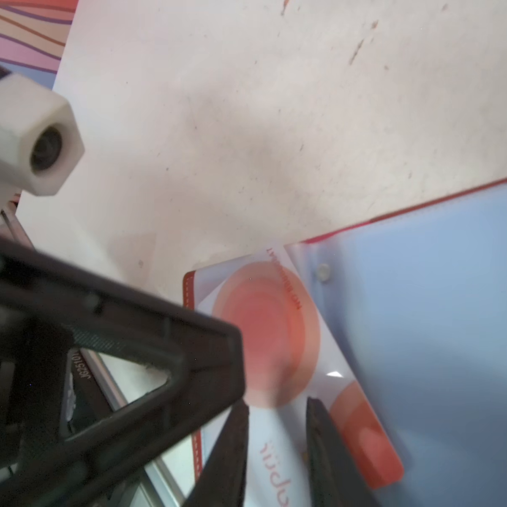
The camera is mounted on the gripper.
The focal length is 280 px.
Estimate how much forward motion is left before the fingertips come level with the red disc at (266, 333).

Roughly 2.6 cm.

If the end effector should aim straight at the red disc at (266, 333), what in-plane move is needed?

Approximately 0.1 cm to the left and 0.9 cm up.

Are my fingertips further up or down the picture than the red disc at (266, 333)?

The fingertips are further down in the picture.

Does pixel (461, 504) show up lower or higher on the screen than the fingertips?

Pixel (461, 504) is lower in the picture.

